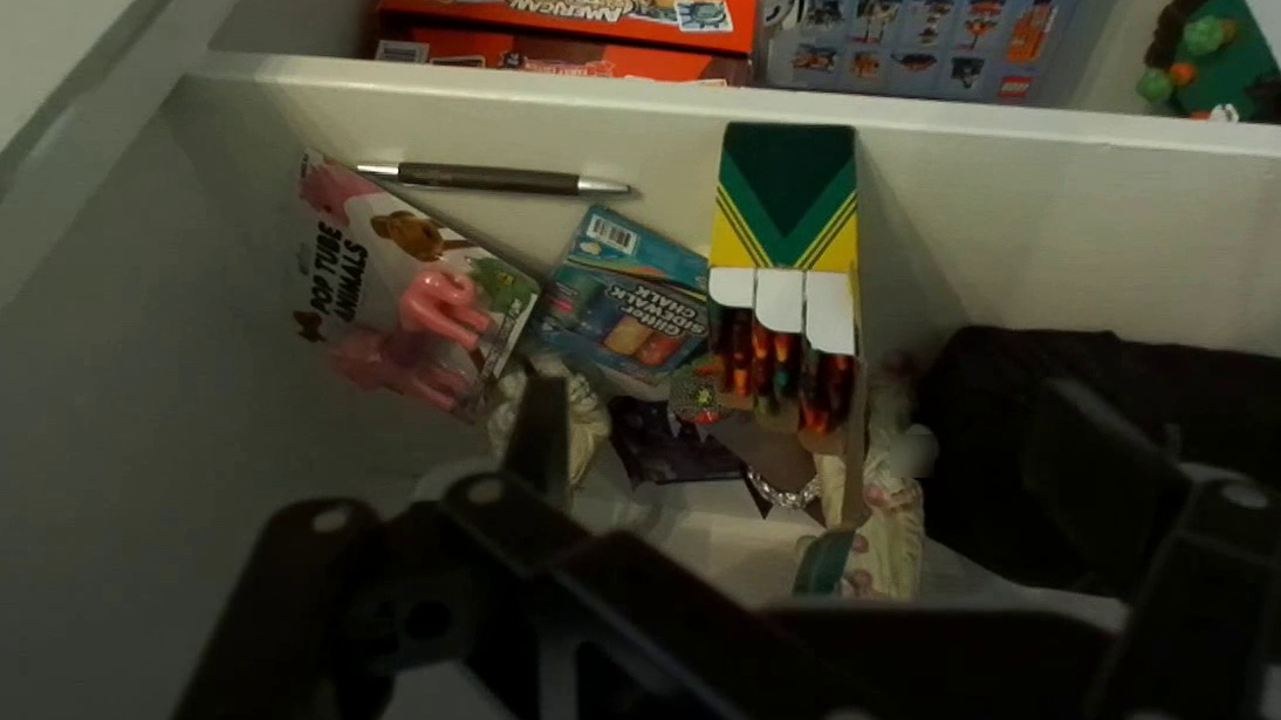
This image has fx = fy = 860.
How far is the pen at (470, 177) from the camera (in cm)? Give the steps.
Physical size ≈ 14.0 cm
Edge pixels: (355, 170), (633, 188)
Apparent size = sqrt((633 - 355)^2 + (188 - 170)^2) = 279 px
Depth = focal length * physical size / apparent size = 860 * 14.0 / 279 = 43.2 cm
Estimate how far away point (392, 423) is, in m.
0.656
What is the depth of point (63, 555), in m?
0.388
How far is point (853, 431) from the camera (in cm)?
33.7
